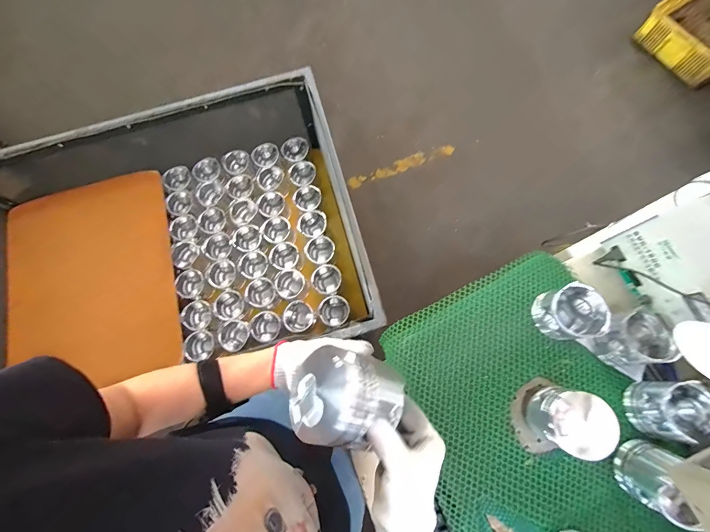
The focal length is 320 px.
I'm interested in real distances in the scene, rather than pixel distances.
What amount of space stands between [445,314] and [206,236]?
789 mm

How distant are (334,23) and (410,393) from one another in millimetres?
1976

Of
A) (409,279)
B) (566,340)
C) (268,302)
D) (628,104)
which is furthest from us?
(628,104)

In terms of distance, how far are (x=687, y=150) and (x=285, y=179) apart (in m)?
1.982

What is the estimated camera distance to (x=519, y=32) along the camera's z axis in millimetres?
1671

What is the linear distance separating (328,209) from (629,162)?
174.5cm

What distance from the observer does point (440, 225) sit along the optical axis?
1470 mm

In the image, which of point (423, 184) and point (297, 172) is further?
point (423, 184)

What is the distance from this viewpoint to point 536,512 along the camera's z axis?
510mm

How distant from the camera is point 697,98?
1.491 m

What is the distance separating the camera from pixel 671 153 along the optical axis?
159.5 cm

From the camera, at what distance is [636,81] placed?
1.585 meters

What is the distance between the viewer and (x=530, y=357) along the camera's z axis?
1.877ft

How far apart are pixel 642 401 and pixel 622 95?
71.94 inches

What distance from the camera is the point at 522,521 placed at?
0.508 meters

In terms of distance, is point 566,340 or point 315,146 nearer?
point 566,340

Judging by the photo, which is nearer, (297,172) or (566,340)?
(566,340)

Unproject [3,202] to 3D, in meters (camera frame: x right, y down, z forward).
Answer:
(-1.091, -0.197, 0.985)

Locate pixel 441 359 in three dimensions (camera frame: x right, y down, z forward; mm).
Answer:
(160, 173, 583)

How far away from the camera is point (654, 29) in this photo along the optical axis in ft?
4.867

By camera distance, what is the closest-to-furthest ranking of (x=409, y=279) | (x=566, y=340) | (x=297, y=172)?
(x=566, y=340), (x=297, y=172), (x=409, y=279)

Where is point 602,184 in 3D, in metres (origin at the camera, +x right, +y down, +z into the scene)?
(1.406, -0.468, 1.780)

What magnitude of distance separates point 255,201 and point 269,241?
143 millimetres
